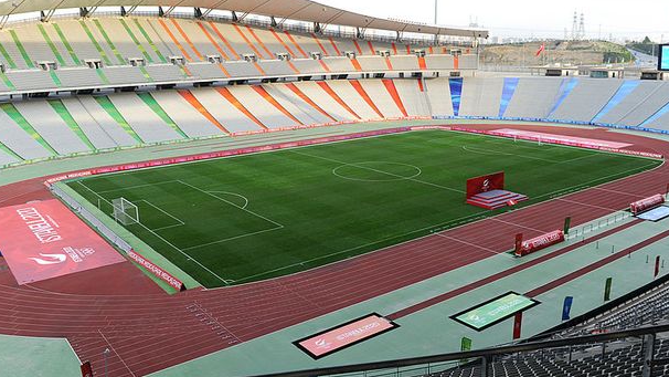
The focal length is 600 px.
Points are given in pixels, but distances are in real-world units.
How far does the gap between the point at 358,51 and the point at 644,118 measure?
3490cm

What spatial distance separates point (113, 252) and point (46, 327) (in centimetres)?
725

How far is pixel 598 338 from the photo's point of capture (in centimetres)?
481

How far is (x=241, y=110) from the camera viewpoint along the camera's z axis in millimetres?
61324

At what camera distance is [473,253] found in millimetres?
25416

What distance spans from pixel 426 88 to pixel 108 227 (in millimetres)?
51588

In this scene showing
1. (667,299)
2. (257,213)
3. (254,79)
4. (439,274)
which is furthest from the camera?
(254,79)

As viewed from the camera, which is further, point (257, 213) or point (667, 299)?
point (257, 213)

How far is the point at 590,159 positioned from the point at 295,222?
25.2 meters

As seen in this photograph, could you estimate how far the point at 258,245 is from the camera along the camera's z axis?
26609 millimetres

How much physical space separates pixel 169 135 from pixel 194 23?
2265 cm

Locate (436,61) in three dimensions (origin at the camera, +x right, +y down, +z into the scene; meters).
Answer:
(13.04, -16.23, 76.93)

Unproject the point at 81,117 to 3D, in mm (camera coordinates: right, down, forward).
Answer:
(-22579, -6295, 53119)

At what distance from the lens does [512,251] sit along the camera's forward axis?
25.6 meters

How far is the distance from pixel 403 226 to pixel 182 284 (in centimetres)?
1136

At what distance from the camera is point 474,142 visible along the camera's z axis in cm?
5206

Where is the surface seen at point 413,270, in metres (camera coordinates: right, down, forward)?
(3.11, 3.23, 23.70)

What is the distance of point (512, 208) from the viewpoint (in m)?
31.8

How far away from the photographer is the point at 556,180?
37.7m

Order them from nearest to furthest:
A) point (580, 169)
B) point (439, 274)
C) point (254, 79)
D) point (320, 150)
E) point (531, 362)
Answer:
point (531, 362), point (439, 274), point (580, 169), point (320, 150), point (254, 79)

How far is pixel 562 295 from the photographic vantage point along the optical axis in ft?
69.8

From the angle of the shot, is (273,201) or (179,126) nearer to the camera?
(273,201)

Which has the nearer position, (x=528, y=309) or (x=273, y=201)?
(x=528, y=309)
